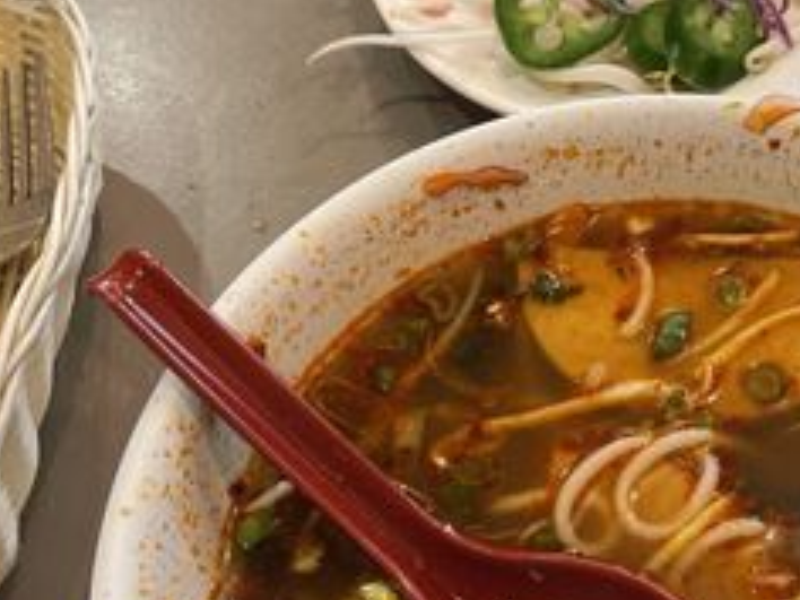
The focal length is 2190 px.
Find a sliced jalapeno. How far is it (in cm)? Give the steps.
Pixel: (557, 11)
Endpoints: (496, 22), (618, 5)
Size in the image = sqrt((618 - 496)^2 + (22 - 5)^2) = 123 px
Actual size ≈ 3.3 cm
Depth = focal length * actual size / size in the image = 2190 * 3.3 / 123 = 58.8 cm
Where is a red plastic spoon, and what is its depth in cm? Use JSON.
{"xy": [476, 598], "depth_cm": 46.8}
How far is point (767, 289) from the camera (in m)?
0.514
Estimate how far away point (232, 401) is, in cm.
45.4
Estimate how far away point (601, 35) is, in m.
0.585
